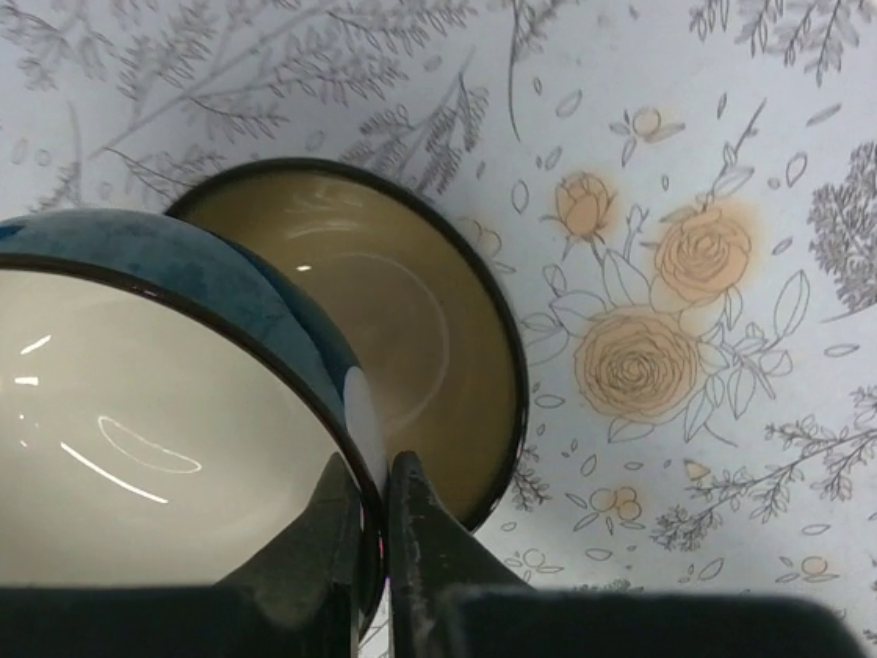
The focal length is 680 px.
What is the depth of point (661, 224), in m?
0.210
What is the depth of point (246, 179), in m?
0.173
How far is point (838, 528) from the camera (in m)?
0.223
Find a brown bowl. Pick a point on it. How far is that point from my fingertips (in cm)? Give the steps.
Where the fingertips would meet: pixel (377, 467), depth ≈ 14.9 cm
Brown bowl: pixel (265, 212), depth ≈ 18.0 cm
Ahead = object depth − fingertip depth = 18.0 − 14.9 = 3.1 cm
Right of the fingertips ≈ -3.0 cm
Down from the fingertips ≈ -6.4 cm
Straight-line distance = √(ahead² + right² + down²) = √(3.1² + (-3.0)² + (-6.4)²) = 7.7 cm
